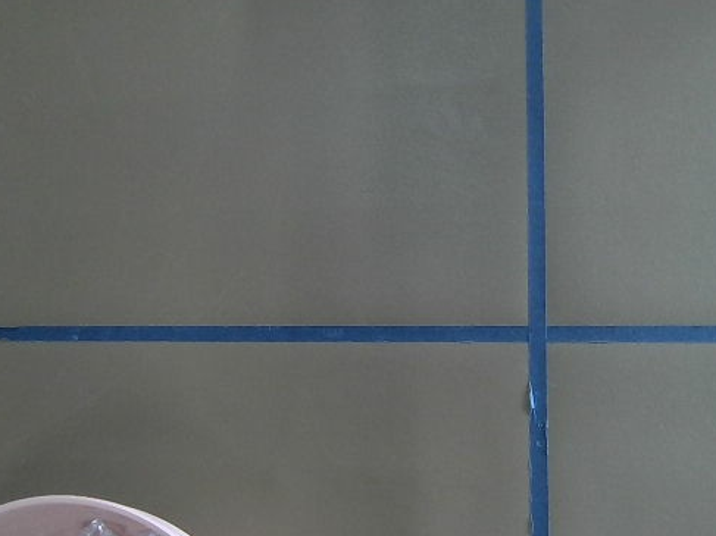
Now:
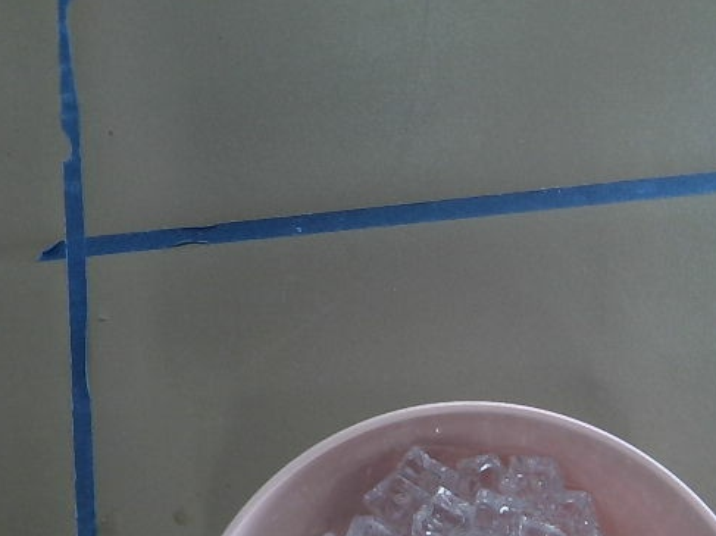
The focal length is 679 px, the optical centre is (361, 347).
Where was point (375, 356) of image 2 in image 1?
[115, 441]
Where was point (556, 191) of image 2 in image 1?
[267, 328]
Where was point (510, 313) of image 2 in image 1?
[219, 419]
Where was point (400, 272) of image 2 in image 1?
[143, 378]
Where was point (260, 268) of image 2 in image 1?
[43, 363]
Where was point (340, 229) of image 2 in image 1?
[105, 340]
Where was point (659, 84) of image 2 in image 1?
[356, 252]
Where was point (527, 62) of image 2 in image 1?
[260, 225]
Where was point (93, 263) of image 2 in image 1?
out of view
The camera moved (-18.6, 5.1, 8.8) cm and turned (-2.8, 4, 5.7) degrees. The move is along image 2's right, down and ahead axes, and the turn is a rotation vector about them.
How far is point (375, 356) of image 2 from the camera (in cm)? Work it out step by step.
In image 1: (115, 441)
Lens distortion: small
Corrected for the turn = (115, 441) rotated by (2.8, -4, -5.7) degrees = (71, 436)
Parallax in x = 71 - 375 = -304 px
Pixels from centre = 71 - 361 = -290 px
Depth = (focal length * move right - pixels from centre * move ahead) / parallax = (679 * (-18.6) - (-290) * 8.8) / (-304) = (-12629.4 - (-2552)) / (-304) = -10077.4 / (-304) = 33.1 cm
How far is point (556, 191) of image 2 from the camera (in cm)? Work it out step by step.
In image 1: (267, 328)
Lens distortion: small
Corrected for the turn = (267, 328) rotated by (2.8, -4, -5.7) degrees = (215, 306)
Parallax in x = 215 - 556 = -341 px
Pixels from centre = 215 - 361 = -146 px
Depth = (focal length * move right - pixels from centre * move ahead) / parallax = (679 * (-18.6) - (-146) * 8.8) / (-341) = (-12629.4 - (-1284.8)) / (-341) = -11344.6 / (-341) = 33.3 cm
